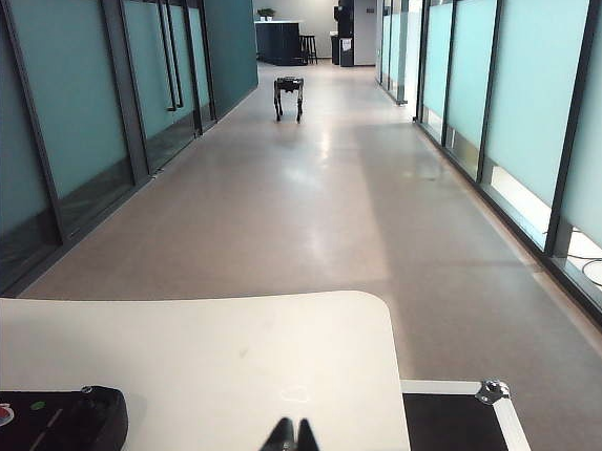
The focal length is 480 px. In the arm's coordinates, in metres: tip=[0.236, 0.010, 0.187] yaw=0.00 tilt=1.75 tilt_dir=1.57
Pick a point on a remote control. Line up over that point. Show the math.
Remote control: at (54, 441)
Spot straight below the gripper: below the picture
Gap right in the picture ≈ -0.210 m
Gap up in the picture ≈ 0.198 m
Picture right, in the arm's axes = (cos(yaw), sin(yaw)) = (cos(0.00), sin(0.00)) = (1.000, 0.000)
Picture up, in the arm's axes = (-sin(yaw), cos(yaw)) = (0.000, 1.000)
Move = gap right × picture right + gap up × picture up = -0.210 × (1.000, 0.000) + 0.198 × (0.000, 1.000) = (-0.210, 0.198) m
New position = tip + move = (0.236, 0.010) + (-0.210, 0.198) = (0.026, 0.208) m
Length of the move = √((-0.210)² + 0.198²) = 0.289 m
Already lined up (within 0.02 m)? 0.289 ≥ 0.02, so no
